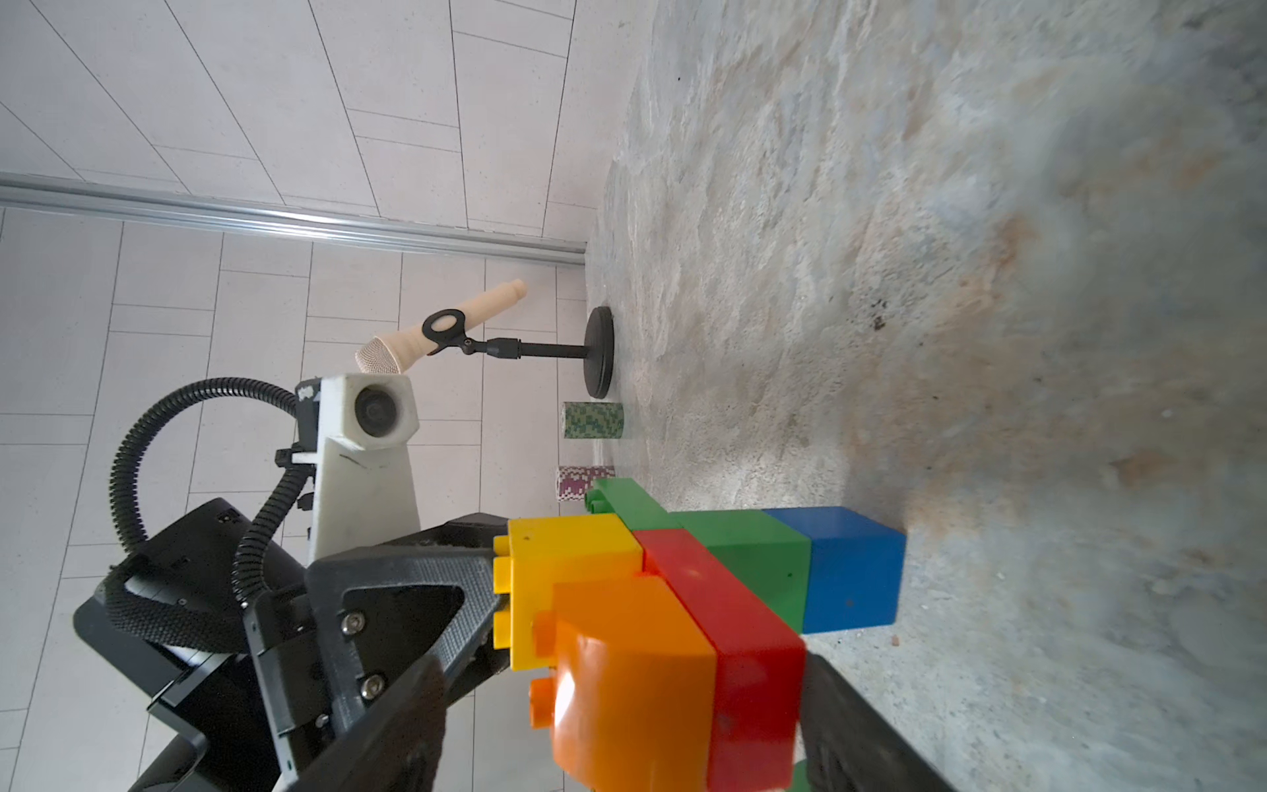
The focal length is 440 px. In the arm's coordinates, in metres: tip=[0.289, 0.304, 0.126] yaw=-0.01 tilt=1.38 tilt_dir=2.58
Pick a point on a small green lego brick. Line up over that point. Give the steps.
Small green lego brick: pixel (617, 496)
Spot straight below the gripper: (1040, 632)
Offset right in the picture: about -0.079 m
Offset up in the picture: about 0.028 m
Picture right, in the arm's axes = (cos(yaw), sin(yaw)) = (cos(-0.01), sin(-0.01)) = (1.000, -0.010)
Picture up, in the arm's axes = (-sin(yaw), cos(yaw)) = (0.010, 1.000)
Move = offset right * picture right + offset up * picture up = -0.079 * (1.000, -0.010) + 0.028 * (0.010, 1.000) = (-0.079, 0.029) m
New position = tip + move = (0.289, 0.304) + (-0.079, 0.029) = (0.210, 0.333) m
Length of the move = sqrt((-0.079)^2 + 0.029^2) = 0.084 m
Lined up before the move (within 0.02 m)? 0.084 >= 0.02, so no
